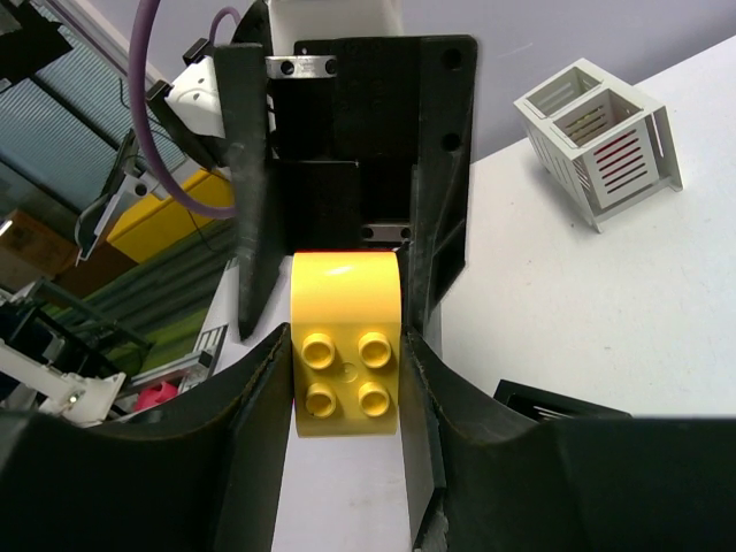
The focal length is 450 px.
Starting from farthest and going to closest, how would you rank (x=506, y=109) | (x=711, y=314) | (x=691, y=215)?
(x=506, y=109), (x=691, y=215), (x=711, y=314)

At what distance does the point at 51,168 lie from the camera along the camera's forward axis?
3.377 m

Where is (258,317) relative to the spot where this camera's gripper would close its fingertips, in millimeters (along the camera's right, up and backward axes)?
(-36, 3, -25)

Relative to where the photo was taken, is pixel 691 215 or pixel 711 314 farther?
pixel 691 215

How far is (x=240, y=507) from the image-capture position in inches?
2.99

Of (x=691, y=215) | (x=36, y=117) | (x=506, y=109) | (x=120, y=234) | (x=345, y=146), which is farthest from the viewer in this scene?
(x=120, y=234)

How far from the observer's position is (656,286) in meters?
0.501

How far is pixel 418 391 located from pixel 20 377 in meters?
1.168

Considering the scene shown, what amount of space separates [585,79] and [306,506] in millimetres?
685

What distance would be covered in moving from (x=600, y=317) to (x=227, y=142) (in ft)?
1.572

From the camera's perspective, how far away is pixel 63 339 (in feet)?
7.699

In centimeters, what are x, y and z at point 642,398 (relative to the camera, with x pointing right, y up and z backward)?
(27.2, -11.5, -44.3)

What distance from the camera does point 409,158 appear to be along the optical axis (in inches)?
8.23

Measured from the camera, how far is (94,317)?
3136 mm

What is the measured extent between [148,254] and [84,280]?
30.56 inches

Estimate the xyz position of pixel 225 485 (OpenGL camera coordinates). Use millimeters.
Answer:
(-22, -31, -68)

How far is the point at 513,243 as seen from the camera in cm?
66.8

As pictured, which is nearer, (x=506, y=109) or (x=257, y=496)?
(x=257, y=496)

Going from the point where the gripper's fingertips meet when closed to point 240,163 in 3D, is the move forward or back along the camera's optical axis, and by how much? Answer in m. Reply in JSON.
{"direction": "forward", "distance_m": 0.032}

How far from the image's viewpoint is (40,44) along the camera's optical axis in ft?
2.448

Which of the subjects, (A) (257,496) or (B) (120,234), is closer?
(A) (257,496)

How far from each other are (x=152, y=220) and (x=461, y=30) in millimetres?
3602

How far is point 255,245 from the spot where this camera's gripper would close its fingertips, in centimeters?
5.2

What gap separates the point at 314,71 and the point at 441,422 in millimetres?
174

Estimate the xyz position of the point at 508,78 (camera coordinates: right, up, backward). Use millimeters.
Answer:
(240, 349, -765)

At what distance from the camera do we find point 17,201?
363.3 cm

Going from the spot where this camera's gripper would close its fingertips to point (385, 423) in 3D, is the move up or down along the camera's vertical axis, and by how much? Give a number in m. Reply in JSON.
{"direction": "down", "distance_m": 0.025}
